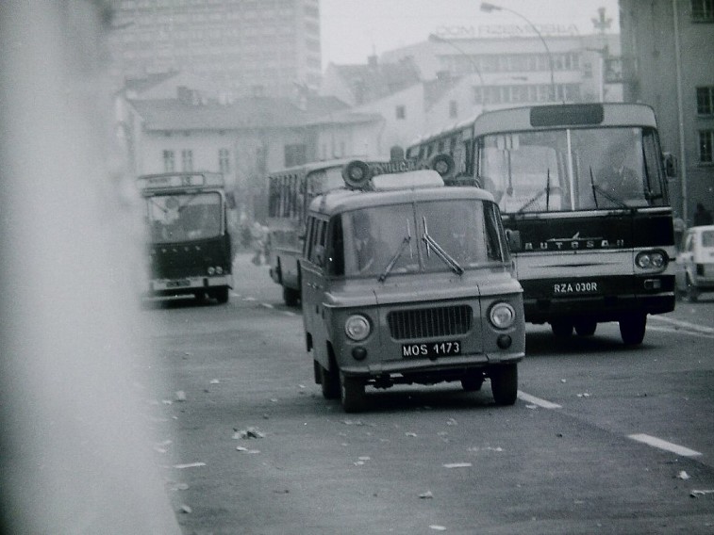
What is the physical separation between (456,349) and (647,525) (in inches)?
230

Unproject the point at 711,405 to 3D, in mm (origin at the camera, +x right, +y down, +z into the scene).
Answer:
(2892, 1127, 13619)

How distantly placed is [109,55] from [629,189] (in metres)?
7.28

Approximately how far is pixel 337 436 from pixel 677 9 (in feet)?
133

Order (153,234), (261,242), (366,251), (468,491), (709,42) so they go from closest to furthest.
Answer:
(468,491) → (366,251) → (153,234) → (709,42) → (261,242)

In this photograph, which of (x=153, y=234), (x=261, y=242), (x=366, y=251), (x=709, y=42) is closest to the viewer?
(x=366, y=251)

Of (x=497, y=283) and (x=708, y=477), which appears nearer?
(x=708, y=477)

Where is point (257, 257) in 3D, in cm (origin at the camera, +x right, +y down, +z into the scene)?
(-425, -42, 7116)

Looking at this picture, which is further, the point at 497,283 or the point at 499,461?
the point at 497,283

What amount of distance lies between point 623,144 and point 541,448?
9.72m

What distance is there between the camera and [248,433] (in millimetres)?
12858

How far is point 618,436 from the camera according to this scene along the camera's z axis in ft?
39.0

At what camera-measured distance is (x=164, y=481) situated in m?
10.5

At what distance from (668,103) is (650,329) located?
37262mm

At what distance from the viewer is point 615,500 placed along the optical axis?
9.04 m

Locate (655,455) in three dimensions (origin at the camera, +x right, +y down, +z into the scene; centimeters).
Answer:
(193, 121, 1078)

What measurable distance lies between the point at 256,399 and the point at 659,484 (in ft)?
22.7

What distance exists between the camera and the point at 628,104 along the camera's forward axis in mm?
20397

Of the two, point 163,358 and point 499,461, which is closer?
point 499,461

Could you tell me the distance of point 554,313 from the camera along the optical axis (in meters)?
20.2

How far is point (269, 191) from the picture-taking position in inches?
1585

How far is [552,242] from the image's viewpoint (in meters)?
20.2

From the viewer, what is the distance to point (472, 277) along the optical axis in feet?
47.6
